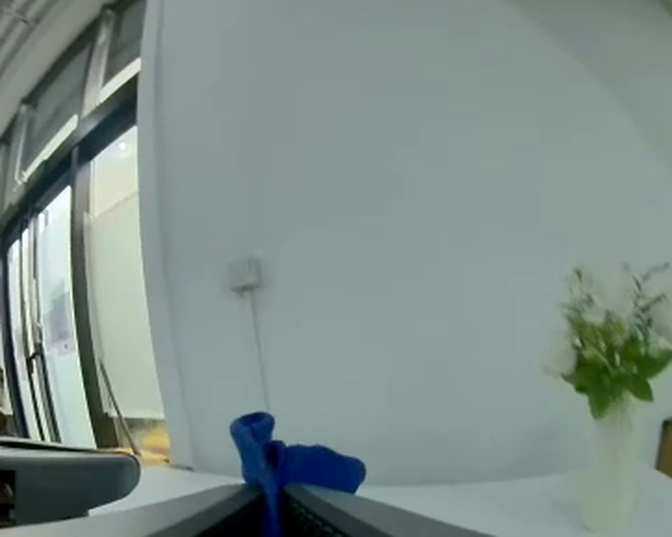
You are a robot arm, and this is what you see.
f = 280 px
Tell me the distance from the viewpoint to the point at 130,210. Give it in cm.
Approx. 132.5 cm.
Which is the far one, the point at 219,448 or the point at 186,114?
The point at 186,114.
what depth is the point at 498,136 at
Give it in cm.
Approx. 66.7 cm.
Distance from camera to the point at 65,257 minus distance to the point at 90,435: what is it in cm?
Approx. 28.1 cm.
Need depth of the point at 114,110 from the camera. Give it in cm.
Approx. 137.2 cm.
